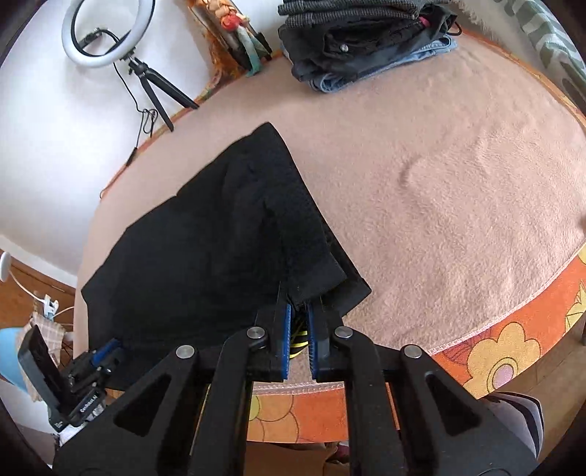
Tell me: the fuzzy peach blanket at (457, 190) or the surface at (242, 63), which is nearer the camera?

fuzzy peach blanket at (457, 190)

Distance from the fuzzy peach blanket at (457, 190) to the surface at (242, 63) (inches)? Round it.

18

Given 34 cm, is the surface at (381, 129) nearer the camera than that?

Yes.

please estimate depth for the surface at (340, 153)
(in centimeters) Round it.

18

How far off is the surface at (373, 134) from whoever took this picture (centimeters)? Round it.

17

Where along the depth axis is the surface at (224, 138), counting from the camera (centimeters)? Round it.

27

